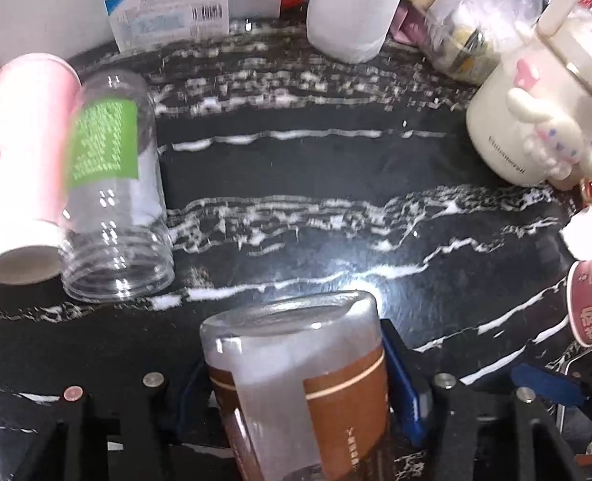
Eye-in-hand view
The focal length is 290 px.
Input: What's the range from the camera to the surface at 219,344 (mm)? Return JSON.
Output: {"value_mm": 77}
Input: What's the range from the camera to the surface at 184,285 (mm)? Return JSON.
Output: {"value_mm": 151}
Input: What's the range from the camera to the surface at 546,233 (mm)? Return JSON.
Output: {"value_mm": 196}
